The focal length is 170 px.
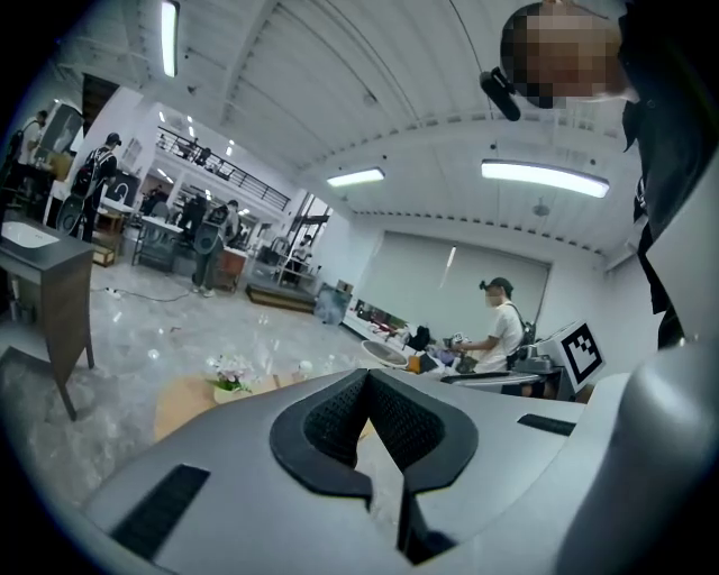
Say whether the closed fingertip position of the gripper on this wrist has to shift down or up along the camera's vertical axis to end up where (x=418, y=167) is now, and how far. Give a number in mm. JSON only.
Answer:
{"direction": "up", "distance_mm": 1675}

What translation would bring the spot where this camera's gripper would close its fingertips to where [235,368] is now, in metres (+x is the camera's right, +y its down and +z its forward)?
(-0.482, 0.252, 0.395)

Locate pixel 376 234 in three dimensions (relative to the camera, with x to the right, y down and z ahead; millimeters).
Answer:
(305, -1241, 3939)

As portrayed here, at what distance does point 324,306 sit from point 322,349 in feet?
4.602

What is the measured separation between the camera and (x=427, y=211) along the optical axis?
9.958 feet

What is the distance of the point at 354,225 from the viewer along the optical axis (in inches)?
174.40

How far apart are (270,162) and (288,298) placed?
288.0 cm

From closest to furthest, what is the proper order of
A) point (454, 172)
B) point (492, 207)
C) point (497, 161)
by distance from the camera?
1. point (497, 161)
2. point (454, 172)
3. point (492, 207)

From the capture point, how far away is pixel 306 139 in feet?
6.890

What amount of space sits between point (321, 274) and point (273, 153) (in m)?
3.126

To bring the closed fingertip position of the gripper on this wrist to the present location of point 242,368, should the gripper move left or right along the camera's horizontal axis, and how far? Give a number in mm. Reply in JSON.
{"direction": "left", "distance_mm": 464}

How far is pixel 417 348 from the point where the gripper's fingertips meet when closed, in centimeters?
300.0

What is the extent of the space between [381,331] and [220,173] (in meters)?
8.868

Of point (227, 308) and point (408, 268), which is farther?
point (408, 268)

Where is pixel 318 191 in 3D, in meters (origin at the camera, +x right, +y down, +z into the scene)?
(-1.035, -2.163, 3.522)

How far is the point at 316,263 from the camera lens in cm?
490.1

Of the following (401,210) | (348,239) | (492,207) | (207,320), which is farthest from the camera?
(348,239)

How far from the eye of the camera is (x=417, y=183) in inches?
92.48

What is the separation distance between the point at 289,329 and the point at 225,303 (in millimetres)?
1099

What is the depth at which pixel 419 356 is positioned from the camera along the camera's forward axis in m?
2.498

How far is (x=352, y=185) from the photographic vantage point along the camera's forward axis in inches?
122.10

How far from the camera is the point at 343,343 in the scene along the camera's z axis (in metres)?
2.920

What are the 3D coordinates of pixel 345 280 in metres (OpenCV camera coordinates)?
(-0.456, -0.151, 4.158)

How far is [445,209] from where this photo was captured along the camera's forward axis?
2.694 metres

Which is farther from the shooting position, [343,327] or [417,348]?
[343,327]

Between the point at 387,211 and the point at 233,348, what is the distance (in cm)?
375.4

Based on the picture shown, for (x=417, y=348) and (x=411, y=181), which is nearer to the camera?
(x=411, y=181)
